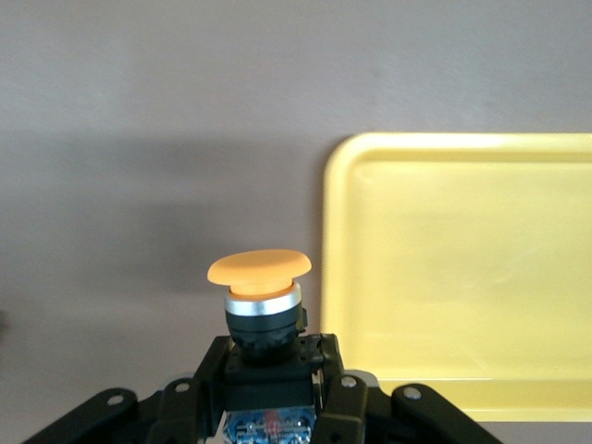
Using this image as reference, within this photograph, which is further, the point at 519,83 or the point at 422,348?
the point at 422,348

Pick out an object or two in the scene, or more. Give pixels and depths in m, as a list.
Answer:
- yellow tray [462,277]: 0.331 m
- yellow-capped button [259,277]: 0.128 m

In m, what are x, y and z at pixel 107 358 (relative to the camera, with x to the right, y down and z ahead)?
(-0.186, 0.132, 0.346)

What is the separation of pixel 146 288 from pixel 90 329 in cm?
7.2

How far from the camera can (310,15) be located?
280mm

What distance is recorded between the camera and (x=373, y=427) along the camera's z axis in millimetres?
104

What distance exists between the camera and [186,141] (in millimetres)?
301

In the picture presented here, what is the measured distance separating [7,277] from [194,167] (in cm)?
20.6

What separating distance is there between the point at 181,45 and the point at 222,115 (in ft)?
0.20

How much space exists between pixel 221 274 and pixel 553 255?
0.33 meters

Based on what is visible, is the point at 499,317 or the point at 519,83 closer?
the point at 519,83

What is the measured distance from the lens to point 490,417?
33.3cm

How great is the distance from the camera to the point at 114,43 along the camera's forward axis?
28.4cm

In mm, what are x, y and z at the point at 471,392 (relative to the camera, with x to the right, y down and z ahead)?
(168, 165, 345)

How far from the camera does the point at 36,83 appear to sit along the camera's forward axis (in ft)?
0.95

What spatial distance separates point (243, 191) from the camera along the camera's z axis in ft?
1.02

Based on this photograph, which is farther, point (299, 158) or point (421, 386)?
point (299, 158)

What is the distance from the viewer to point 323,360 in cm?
13.4
